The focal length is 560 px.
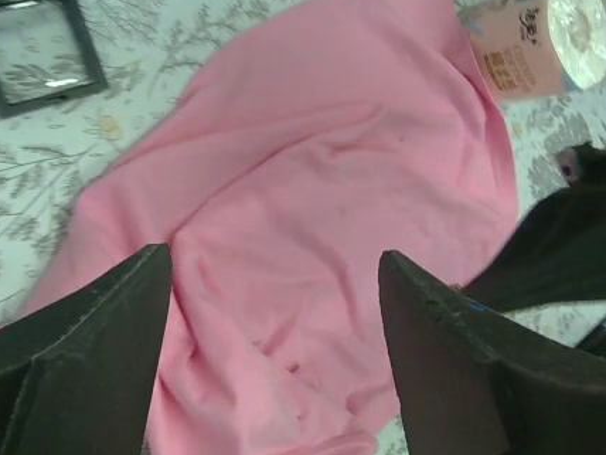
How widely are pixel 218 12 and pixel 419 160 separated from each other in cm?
23.4

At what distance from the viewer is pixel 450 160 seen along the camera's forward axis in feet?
1.825

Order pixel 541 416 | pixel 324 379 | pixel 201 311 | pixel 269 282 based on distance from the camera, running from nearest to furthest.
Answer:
1. pixel 541 416
2. pixel 201 311
3. pixel 269 282
4. pixel 324 379

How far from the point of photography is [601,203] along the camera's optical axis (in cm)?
24.9

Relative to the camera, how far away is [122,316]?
0.106 meters

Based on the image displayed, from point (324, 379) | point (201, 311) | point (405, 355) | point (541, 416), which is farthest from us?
point (324, 379)

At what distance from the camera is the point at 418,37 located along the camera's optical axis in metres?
0.524

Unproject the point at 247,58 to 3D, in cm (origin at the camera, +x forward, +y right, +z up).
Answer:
(42.1, -4.3, 13.0)

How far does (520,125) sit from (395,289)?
56.1cm

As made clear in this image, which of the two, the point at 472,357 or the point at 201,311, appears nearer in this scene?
the point at 472,357

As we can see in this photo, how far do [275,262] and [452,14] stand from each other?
320mm

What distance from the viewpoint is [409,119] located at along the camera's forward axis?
50.8 centimetres

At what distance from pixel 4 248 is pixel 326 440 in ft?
0.840

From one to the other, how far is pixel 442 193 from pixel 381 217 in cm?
6.8

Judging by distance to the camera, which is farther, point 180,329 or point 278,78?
point 278,78

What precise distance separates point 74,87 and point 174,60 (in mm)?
77

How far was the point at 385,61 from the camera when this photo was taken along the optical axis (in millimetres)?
504

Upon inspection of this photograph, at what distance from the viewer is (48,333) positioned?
0.086 metres

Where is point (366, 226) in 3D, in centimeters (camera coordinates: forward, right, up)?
(49.2, 5.5, 0.2)

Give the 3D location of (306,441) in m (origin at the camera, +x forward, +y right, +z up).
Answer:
(0.398, 0.002, -0.149)

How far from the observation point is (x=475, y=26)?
0.536 metres

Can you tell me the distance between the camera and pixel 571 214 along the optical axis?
261 millimetres

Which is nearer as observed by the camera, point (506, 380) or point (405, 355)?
point (506, 380)
